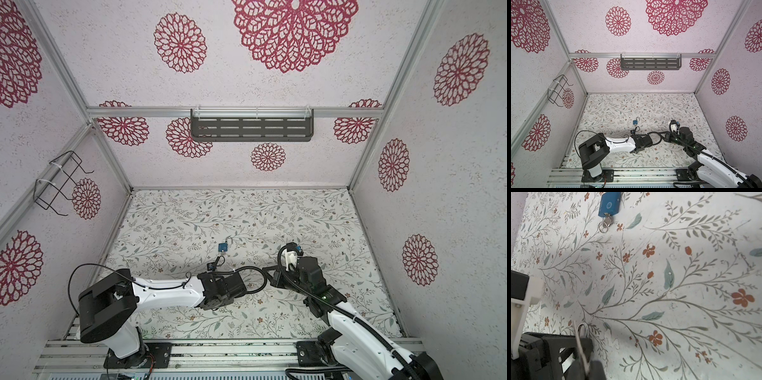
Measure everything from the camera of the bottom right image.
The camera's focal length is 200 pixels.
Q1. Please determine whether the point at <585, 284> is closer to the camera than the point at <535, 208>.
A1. yes

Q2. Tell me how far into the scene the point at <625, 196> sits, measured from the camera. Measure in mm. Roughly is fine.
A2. around 294 millimetres

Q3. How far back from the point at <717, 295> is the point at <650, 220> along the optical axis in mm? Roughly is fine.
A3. around 56 millimetres

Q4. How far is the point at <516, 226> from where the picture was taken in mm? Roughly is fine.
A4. around 656 millimetres

